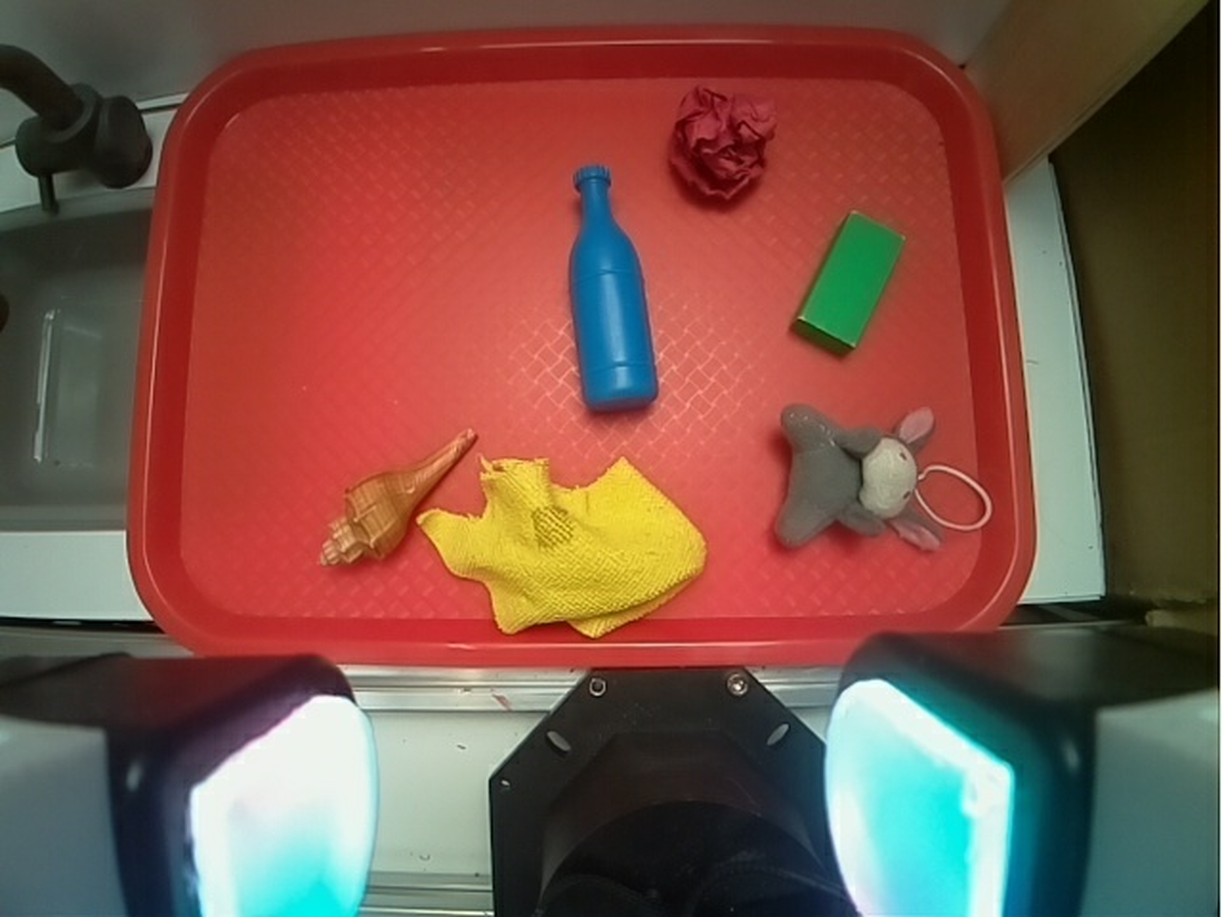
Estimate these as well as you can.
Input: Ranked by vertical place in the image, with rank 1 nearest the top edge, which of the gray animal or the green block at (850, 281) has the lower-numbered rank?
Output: the green block
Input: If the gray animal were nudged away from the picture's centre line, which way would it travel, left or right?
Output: right
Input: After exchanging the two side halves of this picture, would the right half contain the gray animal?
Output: no
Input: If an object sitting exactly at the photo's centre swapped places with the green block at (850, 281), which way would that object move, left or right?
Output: right
